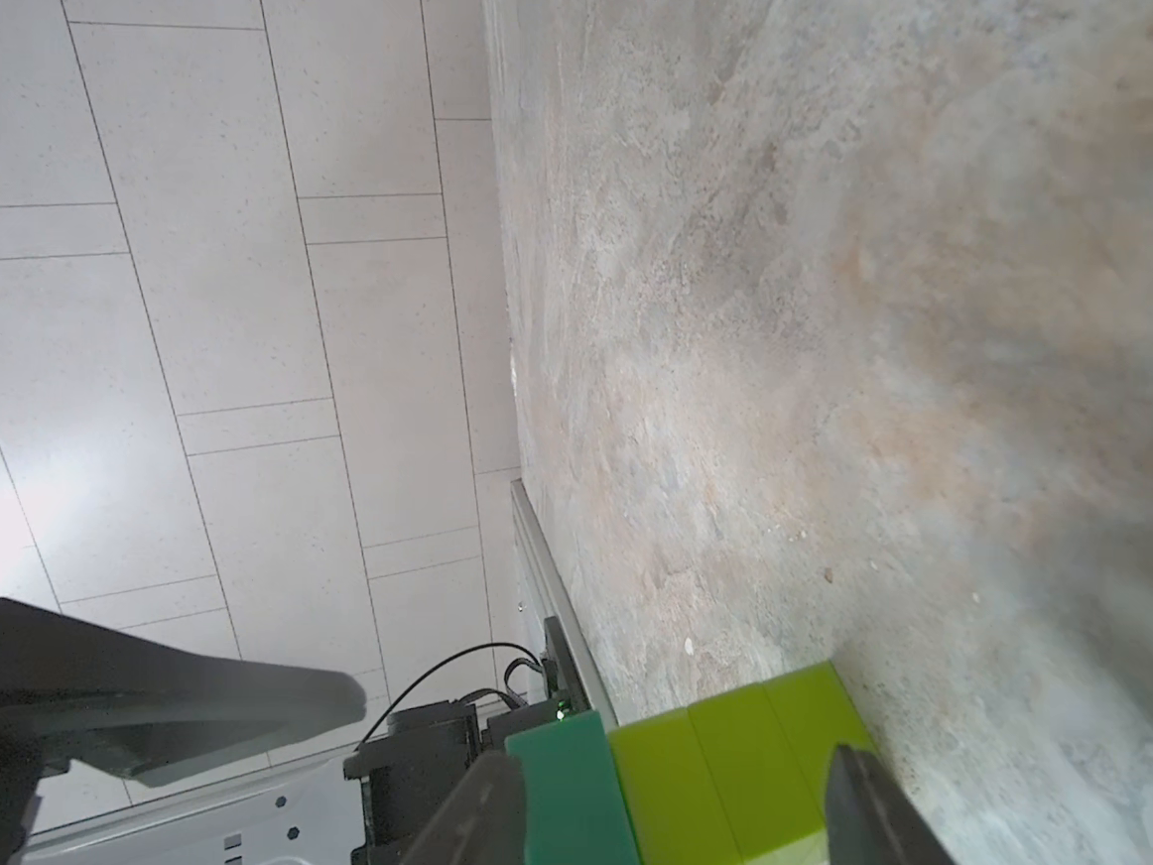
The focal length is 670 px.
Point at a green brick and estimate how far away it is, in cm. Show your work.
Pixel: (684, 836)
Opposite edges: (633, 828), (724, 816)
Size in the image = sqrt((724 - 633)**2 + (828 - 816)**2) = 92 px
Actual size ~ 1.9 cm
Distance from the camera = focal length * actual size / size in the image = 670 * 1.9 / 92 = 13.8 cm
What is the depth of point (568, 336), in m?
0.402
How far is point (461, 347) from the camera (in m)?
0.697
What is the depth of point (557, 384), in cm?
45.4
